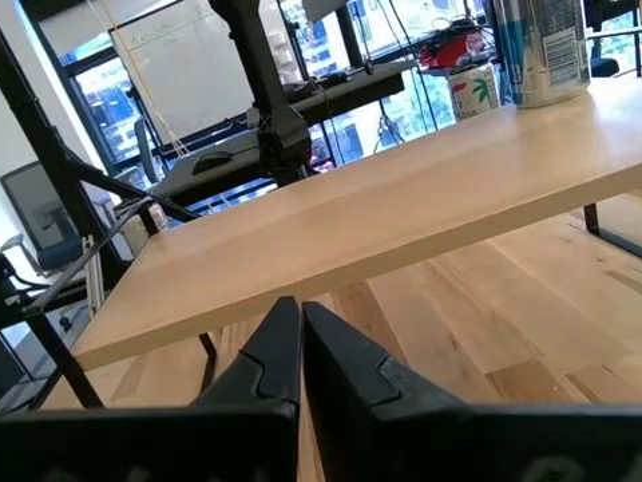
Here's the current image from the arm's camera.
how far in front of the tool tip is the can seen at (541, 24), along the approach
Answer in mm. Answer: 243
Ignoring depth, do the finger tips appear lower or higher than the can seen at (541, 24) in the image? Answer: lower
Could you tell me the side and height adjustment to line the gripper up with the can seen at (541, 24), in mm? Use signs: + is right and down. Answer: (183, -92)
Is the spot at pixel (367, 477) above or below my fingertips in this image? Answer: below
